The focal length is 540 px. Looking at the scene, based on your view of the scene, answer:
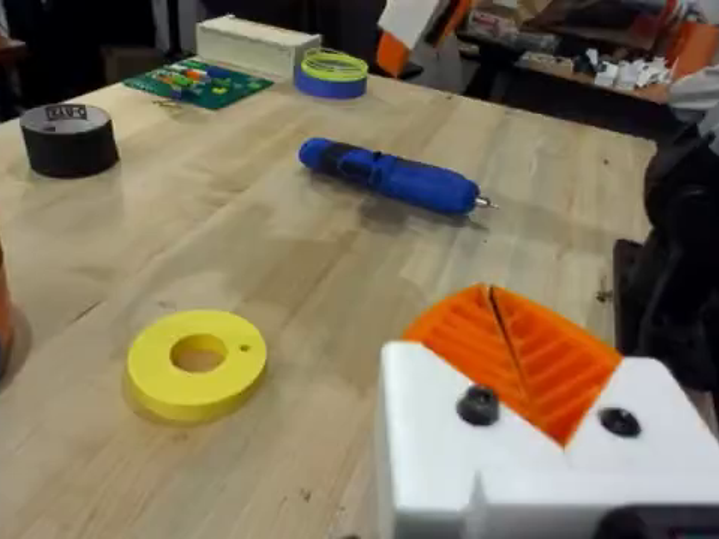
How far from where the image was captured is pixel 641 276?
1.477 feet

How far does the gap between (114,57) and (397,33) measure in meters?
2.31

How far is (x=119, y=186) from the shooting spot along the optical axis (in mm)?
560

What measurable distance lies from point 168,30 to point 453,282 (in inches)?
97.57

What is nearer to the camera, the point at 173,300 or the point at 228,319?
the point at 228,319

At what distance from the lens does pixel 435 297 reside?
473mm

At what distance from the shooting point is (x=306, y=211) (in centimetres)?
56.4

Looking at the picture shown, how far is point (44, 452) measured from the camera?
1.003ft

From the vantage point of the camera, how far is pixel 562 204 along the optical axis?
654 millimetres

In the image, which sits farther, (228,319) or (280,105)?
(280,105)

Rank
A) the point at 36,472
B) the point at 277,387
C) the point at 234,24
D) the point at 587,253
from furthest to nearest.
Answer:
the point at 234,24, the point at 587,253, the point at 277,387, the point at 36,472

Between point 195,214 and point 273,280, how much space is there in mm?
128

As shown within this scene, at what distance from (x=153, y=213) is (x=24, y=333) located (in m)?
0.18

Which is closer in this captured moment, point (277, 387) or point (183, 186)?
point (277, 387)

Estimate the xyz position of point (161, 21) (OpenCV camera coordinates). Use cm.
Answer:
(-90.6, -113.1, 249.7)

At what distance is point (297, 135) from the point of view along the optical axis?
724 mm

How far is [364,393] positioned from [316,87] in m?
0.62

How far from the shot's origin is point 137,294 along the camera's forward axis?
0.43m

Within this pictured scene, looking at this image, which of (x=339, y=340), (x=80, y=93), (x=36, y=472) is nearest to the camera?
(x=36, y=472)

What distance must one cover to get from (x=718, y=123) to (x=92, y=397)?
43.9cm

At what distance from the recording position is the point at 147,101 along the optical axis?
2.479ft

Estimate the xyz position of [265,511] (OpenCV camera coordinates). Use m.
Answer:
(-0.051, 0.131, 0.295)

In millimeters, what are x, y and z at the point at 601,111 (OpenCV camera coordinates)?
(811, -529, 1837)
